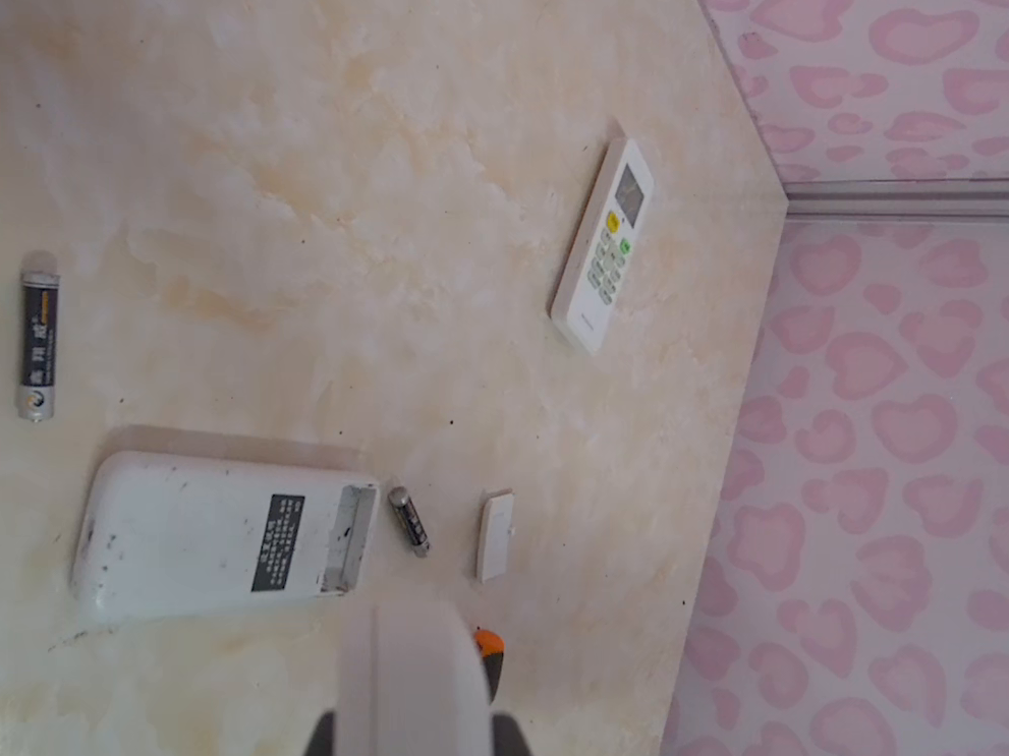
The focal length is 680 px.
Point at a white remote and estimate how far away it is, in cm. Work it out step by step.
Position in the image: (625, 188)
Endpoints: (571, 340), (639, 150)
Apparent span = √((639 - 571)² + (340 - 150)²) = 202 px
Actual span ≈ 13.5 cm
Depth = focal length × actual span / apparent span = 680 × 13.5 / 202 = 45.4 cm
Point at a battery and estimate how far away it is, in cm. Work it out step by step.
Position in the image: (42, 281)
Endpoints: (35, 420), (40, 270)
Apparent span = √((40 - 35)² + (420 - 270)²) = 150 px
Actual span ≈ 4.3 cm
Depth = focal length × actual span / apparent span = 680 × 4.3 / 150 = 19.5 cm
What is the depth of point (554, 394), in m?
0.456
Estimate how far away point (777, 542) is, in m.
0.761
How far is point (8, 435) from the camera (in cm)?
21.4
